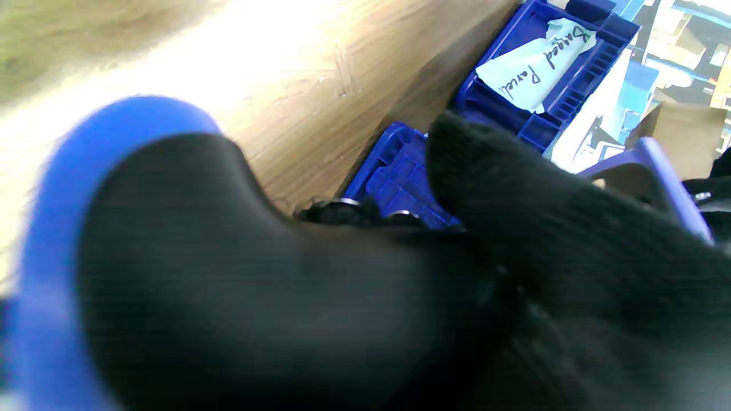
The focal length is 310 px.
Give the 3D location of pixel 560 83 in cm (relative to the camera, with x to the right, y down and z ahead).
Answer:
(23.0, -14.4, 37.6)

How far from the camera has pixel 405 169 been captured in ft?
0.997

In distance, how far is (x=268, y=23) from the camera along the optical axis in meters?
0.165

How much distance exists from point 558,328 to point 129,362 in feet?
0.233

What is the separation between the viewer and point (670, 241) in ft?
0.165

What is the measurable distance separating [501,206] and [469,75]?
0.393 metres

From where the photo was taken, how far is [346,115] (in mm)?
270

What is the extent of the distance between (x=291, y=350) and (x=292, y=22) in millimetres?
180

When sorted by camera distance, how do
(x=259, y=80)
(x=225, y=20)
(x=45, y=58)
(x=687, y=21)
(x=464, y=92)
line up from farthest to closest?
(x=687, y=21), (x=464, y=92), (x=259, y=80), (x=225, y=20), (x=45, y=58)

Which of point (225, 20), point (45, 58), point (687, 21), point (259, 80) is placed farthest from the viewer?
point (687, 21)

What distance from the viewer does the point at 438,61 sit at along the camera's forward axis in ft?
1.122

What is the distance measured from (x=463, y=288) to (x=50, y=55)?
0.513 feet

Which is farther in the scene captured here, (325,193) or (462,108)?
(462,108)

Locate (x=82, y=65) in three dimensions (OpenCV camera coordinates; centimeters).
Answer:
(-11.0, -5.2, 11.7)

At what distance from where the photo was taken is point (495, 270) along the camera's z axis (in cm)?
6.4

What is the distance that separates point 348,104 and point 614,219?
0.235 m

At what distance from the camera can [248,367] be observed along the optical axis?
49 mm

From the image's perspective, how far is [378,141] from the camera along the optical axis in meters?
0.321

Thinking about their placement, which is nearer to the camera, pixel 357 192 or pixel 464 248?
pixel 464 248

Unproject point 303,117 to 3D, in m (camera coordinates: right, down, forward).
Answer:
(-0.049, -0.063, 0.230)

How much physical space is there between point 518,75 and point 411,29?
0.203 meters

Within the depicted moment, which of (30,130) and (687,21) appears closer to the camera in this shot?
(30,130)

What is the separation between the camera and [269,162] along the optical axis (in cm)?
23.1
